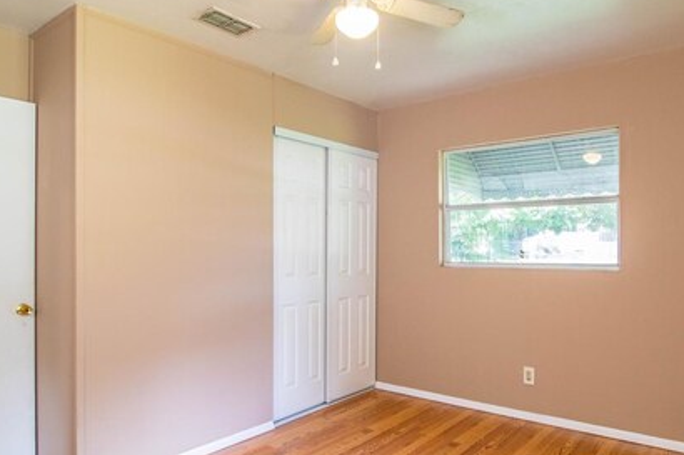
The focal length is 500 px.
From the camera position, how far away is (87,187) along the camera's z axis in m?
2.57

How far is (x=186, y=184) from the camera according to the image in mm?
2982

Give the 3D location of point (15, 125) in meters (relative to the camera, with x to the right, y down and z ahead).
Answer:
(-1.72, -0.53, 2.76)

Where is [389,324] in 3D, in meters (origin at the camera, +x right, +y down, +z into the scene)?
(0.42, 0.85, 4.29)

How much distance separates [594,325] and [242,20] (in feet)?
9.33

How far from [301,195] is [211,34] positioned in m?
1.29

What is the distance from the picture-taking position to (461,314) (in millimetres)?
3849

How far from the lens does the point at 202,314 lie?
3.03 metres

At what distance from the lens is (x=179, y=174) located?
2.95 m

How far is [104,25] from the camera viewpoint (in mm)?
2665

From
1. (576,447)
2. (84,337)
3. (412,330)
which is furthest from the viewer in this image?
(412,330)

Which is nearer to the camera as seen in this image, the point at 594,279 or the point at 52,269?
the point at 52,269

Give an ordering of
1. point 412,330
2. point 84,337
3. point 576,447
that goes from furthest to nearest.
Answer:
point 412,330, point 576,447, point 84,337

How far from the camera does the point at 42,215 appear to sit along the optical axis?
9.05 ft

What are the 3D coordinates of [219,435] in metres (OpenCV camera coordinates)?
(-0.75, 1.30, 3.08)

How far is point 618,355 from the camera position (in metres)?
3.11

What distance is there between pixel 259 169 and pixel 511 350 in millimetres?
2219

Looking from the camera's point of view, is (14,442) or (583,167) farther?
(583,167)

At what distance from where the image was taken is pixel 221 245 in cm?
315

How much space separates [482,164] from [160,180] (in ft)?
7.72

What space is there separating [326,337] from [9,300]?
6.86ft

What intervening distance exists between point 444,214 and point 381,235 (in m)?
0.62
